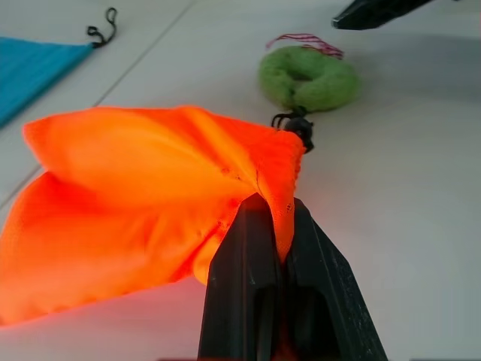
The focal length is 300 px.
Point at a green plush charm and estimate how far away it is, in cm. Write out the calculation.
Position in the image: (299, 77)
Edge pixels: (258, 72), (359, 86)
Apparent size = sqrt((359 - 258)^2 + (86 - 72)^2) = 102 px
Actual size: about 8.1 cm
Distance from the camera = focal length * actual size / apparent size = 300 * 8.1 / 102 = 23.8 cm
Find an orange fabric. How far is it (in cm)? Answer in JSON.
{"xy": [128, 232], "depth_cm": 13.6}
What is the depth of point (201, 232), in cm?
11.7
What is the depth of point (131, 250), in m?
0.131
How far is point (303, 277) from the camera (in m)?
0.062
